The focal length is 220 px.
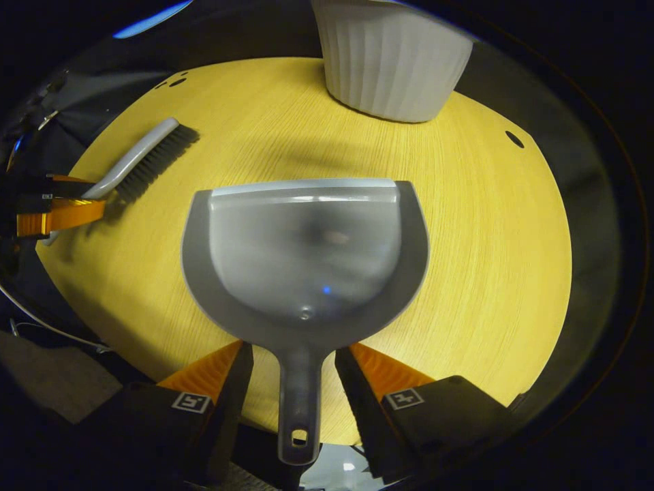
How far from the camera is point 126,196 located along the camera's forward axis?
175mm

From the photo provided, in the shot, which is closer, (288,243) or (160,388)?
(160,388)

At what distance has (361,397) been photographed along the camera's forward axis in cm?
8.0

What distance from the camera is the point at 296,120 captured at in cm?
23.7

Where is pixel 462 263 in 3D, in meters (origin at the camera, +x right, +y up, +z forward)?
(0.146, -0.020, 0.199)

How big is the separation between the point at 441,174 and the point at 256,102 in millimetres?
279

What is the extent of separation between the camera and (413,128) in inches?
9.71

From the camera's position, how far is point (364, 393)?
7.8cm

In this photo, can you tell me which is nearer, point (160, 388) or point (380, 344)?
point (160, 388)

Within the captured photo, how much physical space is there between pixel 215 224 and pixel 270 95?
26.3cm

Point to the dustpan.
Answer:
[304,252]

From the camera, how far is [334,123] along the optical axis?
23.8 centimetres

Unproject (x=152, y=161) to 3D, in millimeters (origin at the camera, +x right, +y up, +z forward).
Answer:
(-212, 125, 189)

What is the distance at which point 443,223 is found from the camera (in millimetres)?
209

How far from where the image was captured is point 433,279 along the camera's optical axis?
192mm

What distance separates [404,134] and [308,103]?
14.0 centimetres

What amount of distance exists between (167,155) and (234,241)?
186 millimetres

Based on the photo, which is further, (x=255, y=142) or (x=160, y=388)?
(x=255, y=142)
